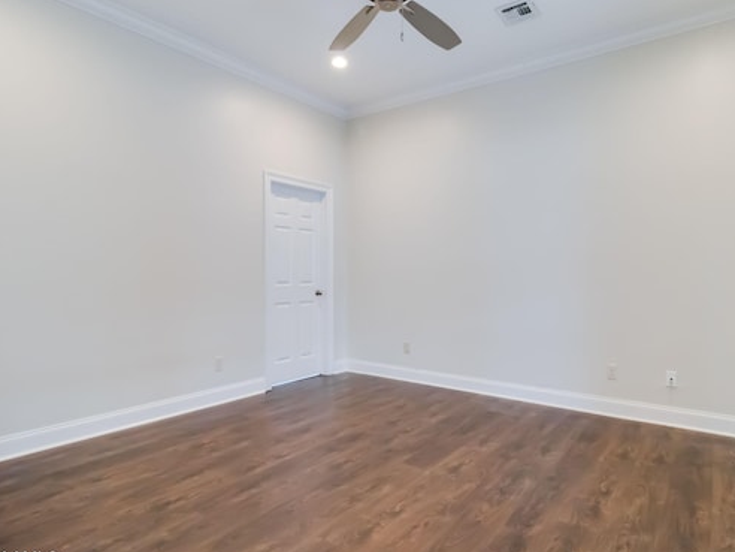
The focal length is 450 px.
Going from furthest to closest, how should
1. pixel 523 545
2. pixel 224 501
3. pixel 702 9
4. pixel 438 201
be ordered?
pixel 438 201 > pixel 702 9 > pixel 224 501 > pixel 523 545

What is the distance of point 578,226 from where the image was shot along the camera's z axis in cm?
374

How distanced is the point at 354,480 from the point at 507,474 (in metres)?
0.90

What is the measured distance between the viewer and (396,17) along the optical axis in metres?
3.32

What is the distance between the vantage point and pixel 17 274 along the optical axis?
3.08 m

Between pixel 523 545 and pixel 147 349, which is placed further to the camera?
pixel 147 349

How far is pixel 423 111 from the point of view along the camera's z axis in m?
4.77

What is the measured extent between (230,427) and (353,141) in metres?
3.43

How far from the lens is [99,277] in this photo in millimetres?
3426

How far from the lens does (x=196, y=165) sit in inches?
157

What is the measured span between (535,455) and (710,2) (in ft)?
11.2

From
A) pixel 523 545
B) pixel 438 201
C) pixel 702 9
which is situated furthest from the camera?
pixel 438 201

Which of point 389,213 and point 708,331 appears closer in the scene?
point 708,331

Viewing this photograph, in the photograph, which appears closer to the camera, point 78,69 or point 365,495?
point 365,495

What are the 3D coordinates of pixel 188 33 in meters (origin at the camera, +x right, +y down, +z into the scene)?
(-1.45, -1.99, 3.79)

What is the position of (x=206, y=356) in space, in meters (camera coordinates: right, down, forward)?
(-1.40, 0.71, 4.09)

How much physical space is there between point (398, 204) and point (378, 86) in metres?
1.24

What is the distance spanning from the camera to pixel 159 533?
217cm

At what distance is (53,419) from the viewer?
3.25 metres

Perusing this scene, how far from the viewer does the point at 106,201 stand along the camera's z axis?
346 cm

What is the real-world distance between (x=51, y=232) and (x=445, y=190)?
10.9 ft

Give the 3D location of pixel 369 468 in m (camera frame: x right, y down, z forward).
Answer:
(0.02, 1.17, 2.76)

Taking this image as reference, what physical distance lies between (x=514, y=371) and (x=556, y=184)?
1.76 m
